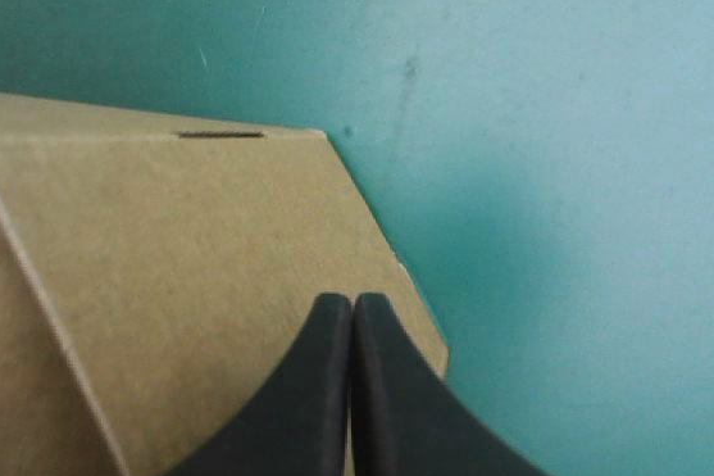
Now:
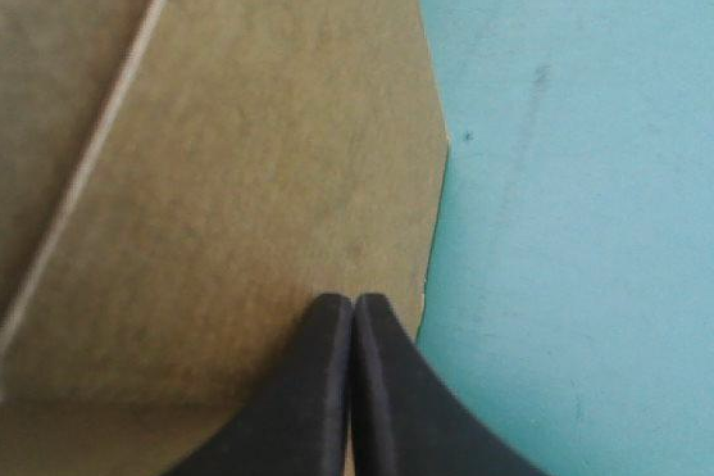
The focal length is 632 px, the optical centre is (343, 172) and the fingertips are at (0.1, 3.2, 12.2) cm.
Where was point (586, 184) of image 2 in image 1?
[451, 173]
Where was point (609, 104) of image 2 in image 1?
[471, 96]
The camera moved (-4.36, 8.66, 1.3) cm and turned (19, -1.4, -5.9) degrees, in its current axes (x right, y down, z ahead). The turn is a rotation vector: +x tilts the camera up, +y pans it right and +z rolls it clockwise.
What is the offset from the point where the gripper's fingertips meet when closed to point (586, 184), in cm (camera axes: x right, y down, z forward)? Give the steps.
Same point in image 1: (451, 173)
Lens distortion: small
Corrected for the turn = (451, 173) rotated by (-19, 1.4, 5.9) degrees = (462, 404)
Parallax in y = 404 − 184 = 220 px
Pixels from centre = 404 − 172 = 232 px
Depth = (focal length × move down − pixels from centre × move ahead) / parallax = (632 × 8.66 − 232 × 1.3) / 220 = (5473.12 − 301.6) / 220 = 5171.52 / 220 = 23.5 cm
Right of the camera = (x − centre x) × depth / focal length = (586 − 343) × 23.5 / 632 = 9.0 cm
Down from the camera = (y − centre y) × depth / focal length = (184 − 172) × 23.5 / 632 = 0.4 cm
From the fingertips = (right, down, depth) − fingertips = (9.0, 0.4, 23.5) − (0.1, 3.2, 12.2) = (8.9, -2.8, 11.3) cm
Would the fingertips close on that exact spot? no
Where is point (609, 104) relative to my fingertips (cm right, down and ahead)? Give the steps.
Same point in image 1: (471, 96)
Lens distortion: small
Corrected for the turn = (471, 96) rotated by (-19, 1.4, 5.9) degrees = (486, 323)
Parallax in y = 323 − 104 = 219 px
Pixels from centre = 323 − 172 = 151 px
Depth = (focal length × move down − pixels from centre × move ahead) / parallax = (632 × 8.66 − 151 × 1.3) / 219 = (5473.12 − 196.3) / 219 = 5276.82 / 219 = 24.1 cm
Right of the camera = (x − centre x) × depth / focal length = (609 − 343) × 24.1 / 632 = 10.1 cm
Down from the camera = (y − centre y) × depth / focal length = (104 − 172) × 24.1 / 632 = -2.6 cm
From the fingertips = (right, down, depth) − fingertips = (10.1, -2.6, 24.1) − (0.1, 3.2, 12.2) = (10.0, -5.8, 11.9) cm
Would the fingertips close on that exact spot? no
